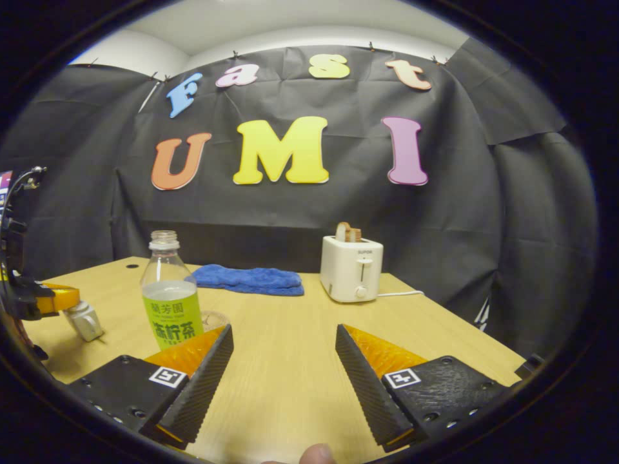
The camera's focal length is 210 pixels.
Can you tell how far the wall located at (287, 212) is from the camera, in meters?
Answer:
0.708
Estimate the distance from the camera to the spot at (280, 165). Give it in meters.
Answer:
0.711
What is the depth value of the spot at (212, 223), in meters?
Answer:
0.718
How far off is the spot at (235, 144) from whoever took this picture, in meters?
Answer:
0.724
